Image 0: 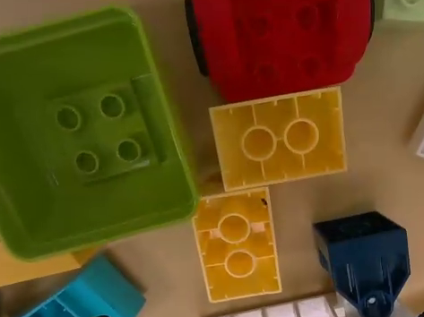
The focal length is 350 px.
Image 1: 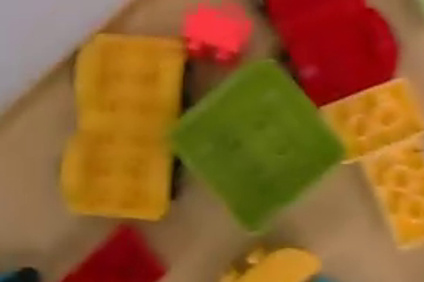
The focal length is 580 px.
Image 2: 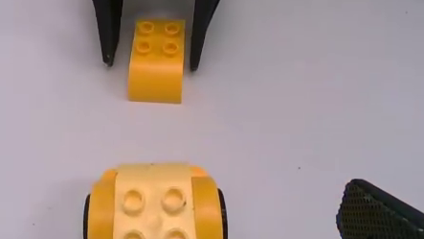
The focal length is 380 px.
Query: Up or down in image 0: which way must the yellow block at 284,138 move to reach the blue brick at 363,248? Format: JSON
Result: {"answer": "down"}
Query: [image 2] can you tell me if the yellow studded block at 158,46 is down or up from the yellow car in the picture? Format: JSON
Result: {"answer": "up"}
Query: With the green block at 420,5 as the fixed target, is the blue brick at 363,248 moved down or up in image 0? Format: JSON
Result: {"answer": "up"}
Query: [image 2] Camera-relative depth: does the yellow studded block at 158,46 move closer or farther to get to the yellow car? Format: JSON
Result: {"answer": "closer"}
